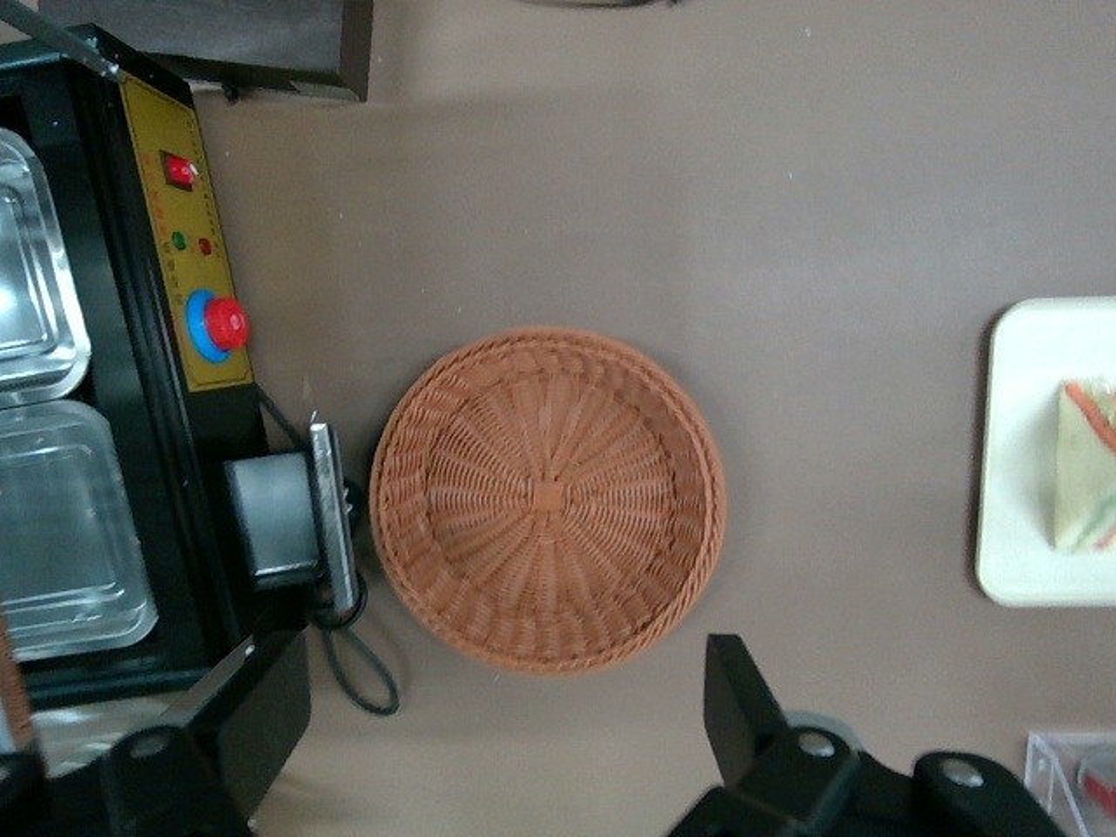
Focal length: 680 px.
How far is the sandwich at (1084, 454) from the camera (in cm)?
59.9
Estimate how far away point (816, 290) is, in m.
0.57
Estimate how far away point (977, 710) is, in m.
0.62
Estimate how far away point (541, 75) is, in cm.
55.7
